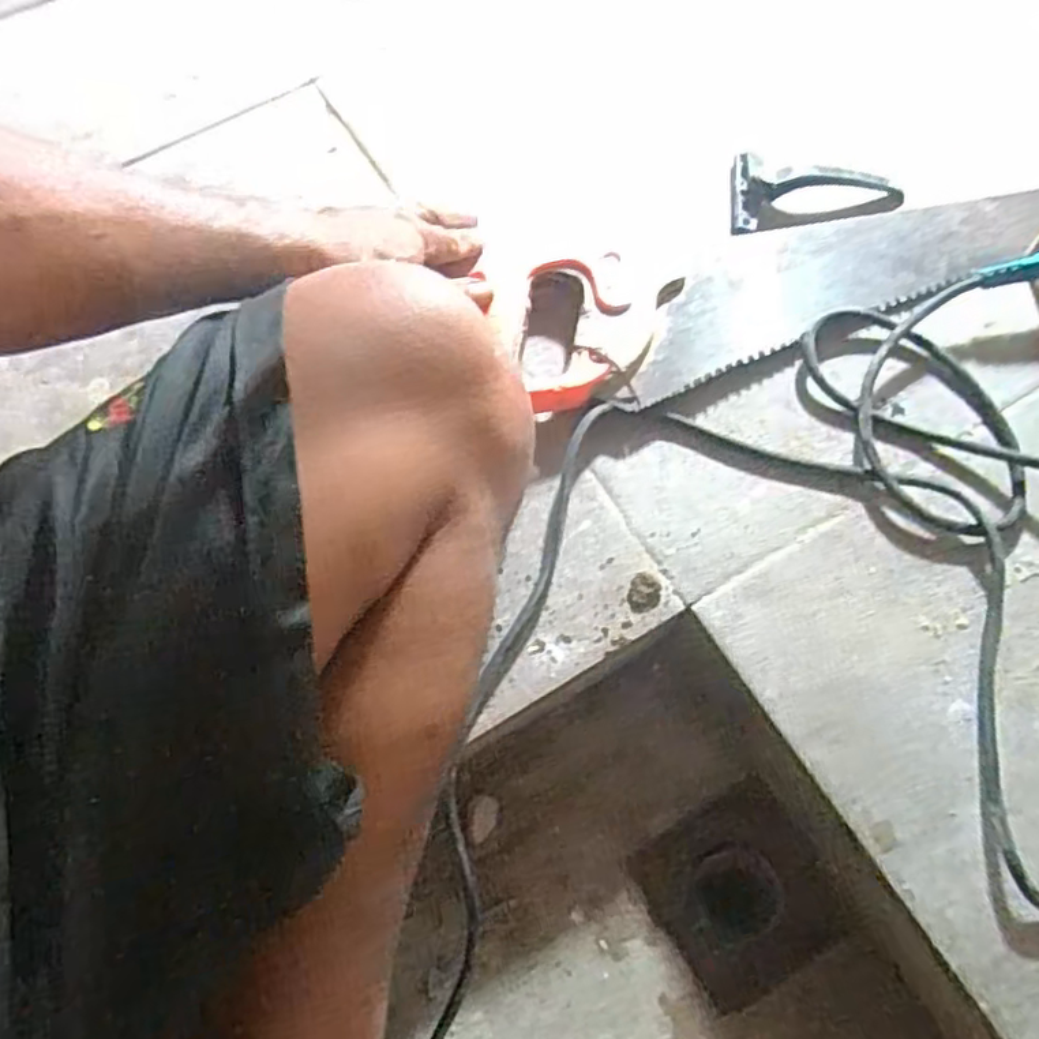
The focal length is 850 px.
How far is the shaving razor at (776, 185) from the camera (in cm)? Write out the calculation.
Edge pixels: (730, 192), (904, 192)
Real span across the view ≈ 12.2 cm
Apparent span = 904 - 730 = 174 px
Distance = focal length × real span / apparent span = 850 × 12.2 / 174 = 59.6 cm
